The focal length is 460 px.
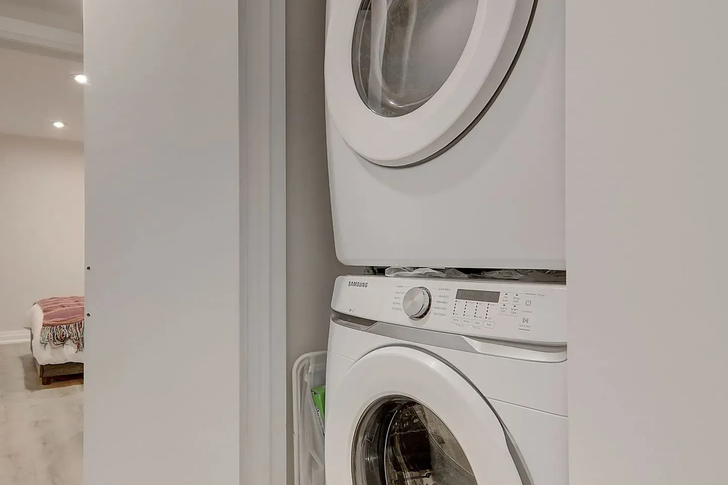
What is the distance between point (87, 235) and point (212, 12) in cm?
65

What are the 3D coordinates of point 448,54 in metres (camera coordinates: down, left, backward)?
(-0.36, -0.15, -0.89)

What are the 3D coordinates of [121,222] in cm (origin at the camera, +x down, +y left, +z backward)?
(-5, 62, -110)

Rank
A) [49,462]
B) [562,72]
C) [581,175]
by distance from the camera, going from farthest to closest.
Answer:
[49,462]
[562,72]
[581,175]

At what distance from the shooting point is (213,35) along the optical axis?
3.75ft

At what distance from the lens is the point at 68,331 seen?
3.27m

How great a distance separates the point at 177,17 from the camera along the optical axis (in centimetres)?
113

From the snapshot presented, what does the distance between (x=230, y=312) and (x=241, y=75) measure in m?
0.64

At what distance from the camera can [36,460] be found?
82.9 inches

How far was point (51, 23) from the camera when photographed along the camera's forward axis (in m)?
1.97

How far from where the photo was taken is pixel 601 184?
1.72 feet

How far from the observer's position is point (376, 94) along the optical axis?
1.03m

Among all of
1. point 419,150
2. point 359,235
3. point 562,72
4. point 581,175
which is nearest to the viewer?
point 581,175

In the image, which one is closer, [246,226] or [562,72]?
[562,72]

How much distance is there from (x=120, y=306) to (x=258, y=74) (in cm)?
72

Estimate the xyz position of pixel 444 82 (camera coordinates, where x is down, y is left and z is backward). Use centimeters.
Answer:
(-30, -14, -87)

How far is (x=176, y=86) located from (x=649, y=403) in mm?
1146

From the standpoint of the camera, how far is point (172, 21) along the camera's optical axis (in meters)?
1.13

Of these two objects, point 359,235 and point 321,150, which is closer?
point 359,235

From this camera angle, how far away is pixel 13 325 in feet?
15.5

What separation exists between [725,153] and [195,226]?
1.03 m

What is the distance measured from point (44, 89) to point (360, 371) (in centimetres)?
394

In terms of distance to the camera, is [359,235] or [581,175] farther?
[359,235]
